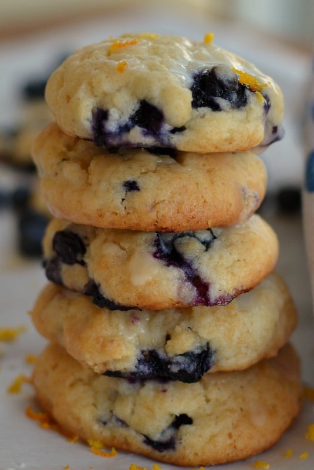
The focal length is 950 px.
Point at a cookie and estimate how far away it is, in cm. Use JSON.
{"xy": [174, 408], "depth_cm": 23.5}
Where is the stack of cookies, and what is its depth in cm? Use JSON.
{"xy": [163, 254], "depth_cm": 22.8}
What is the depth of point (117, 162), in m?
0.227
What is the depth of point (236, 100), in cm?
22.1
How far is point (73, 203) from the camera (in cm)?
22.6
